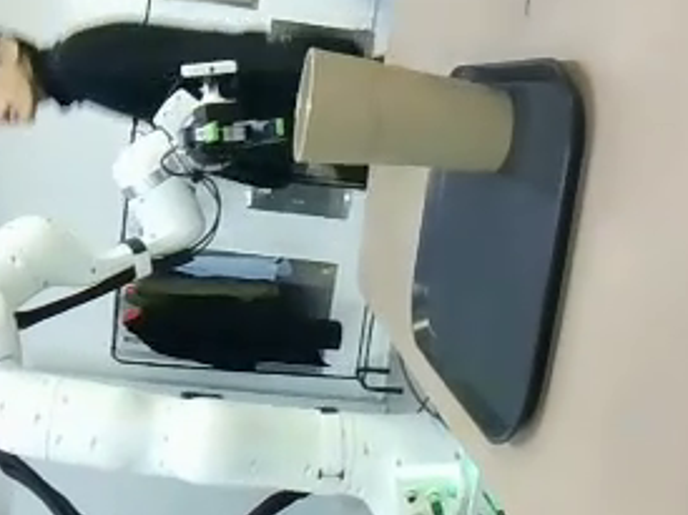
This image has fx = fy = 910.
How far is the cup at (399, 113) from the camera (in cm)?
67.5
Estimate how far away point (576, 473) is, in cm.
51.5
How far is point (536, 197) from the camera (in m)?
0.606
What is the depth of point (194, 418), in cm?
106.8
